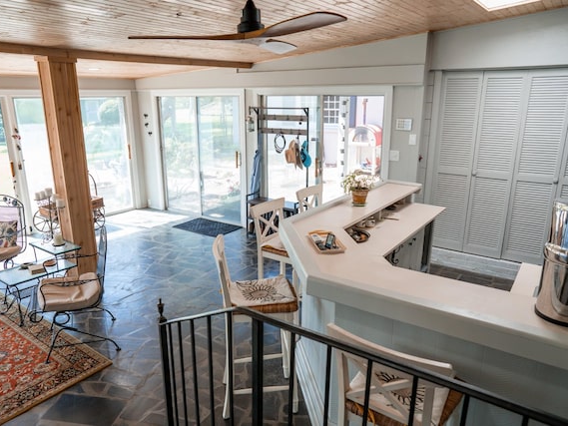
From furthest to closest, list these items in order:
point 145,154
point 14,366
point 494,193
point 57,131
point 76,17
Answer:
point 145,154
point 494,193
point 57,131
point 14,366
point 76,17

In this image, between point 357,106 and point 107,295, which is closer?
point 107,295

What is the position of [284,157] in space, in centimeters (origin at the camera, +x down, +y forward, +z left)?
(-85, 648, -1)

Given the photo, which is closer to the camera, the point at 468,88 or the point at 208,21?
the point at 208,21

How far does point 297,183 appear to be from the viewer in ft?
21.6

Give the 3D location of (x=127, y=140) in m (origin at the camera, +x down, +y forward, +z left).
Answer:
(-1.39, 8.05, 2.99)

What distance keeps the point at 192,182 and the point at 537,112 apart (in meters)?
5.46

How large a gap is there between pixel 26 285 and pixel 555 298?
5171mm

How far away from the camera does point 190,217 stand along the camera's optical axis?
25.4 ft

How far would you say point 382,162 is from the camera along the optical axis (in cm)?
551

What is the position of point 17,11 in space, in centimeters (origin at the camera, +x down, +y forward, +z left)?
(-127, 263, 168)

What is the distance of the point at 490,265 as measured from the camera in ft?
17.0

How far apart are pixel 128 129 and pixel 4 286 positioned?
13.1 feet

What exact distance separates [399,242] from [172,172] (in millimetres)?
5839

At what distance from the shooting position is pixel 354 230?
3380 millimetres

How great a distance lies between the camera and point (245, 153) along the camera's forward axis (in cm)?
684

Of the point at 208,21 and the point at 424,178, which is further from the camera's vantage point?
the point at 424,178

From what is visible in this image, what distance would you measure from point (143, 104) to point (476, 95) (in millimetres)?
5769

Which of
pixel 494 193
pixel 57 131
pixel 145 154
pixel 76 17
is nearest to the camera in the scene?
pixel 76 17

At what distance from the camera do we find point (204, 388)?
125 inches

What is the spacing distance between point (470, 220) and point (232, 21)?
3.75 metres

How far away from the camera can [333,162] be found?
21.7 feet

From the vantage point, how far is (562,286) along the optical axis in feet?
5.31
